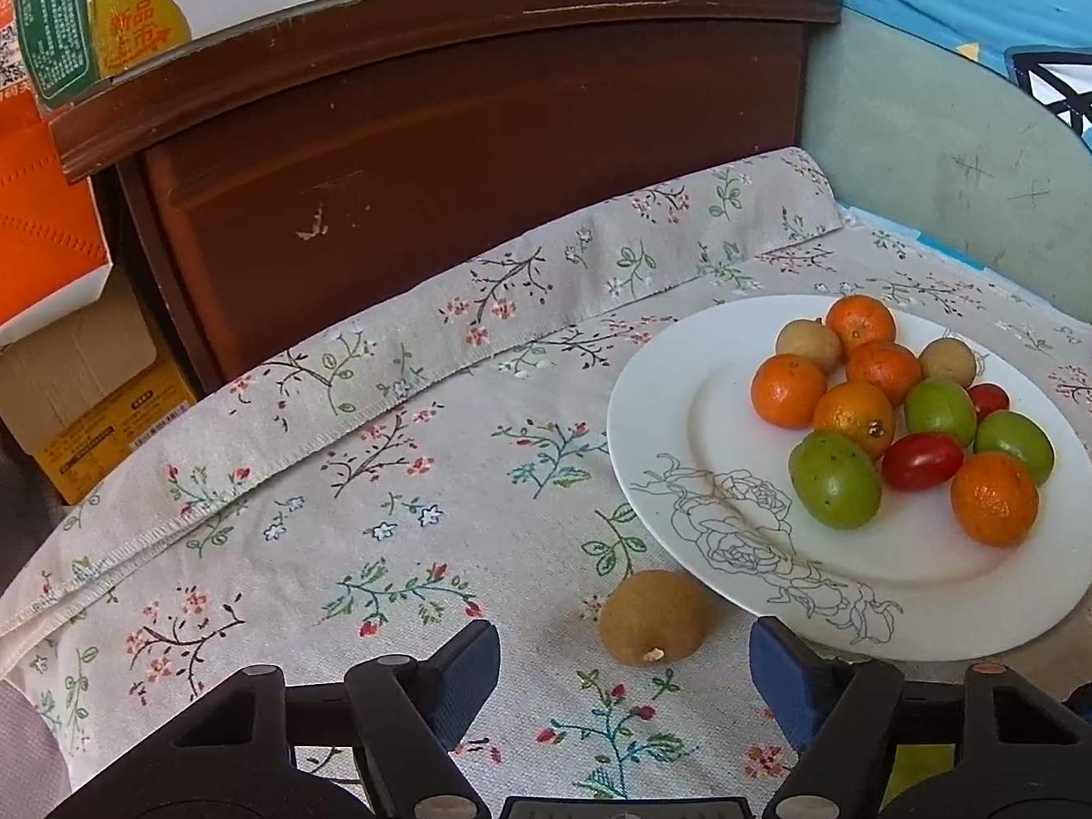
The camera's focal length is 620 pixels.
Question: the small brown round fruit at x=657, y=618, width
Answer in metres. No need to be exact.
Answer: For the small brown round fruit at x=657, y=618, the width is 0.03 metres.

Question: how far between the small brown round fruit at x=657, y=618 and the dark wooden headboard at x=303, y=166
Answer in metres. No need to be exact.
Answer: The distance separating the small brown round fruit at x=657, y=618 and the dark wooden headboard at x=303, y=166 is roughly 0.23 metres.

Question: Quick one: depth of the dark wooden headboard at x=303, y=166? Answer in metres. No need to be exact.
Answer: The range from the camera to the dark wooden headboard at x=303, y=166 is 0.21 metres.

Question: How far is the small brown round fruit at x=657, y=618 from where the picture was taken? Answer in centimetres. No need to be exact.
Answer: The estimated depth of the small brown round fruit at x=657, y=618 from the camera is 16 centimetres.

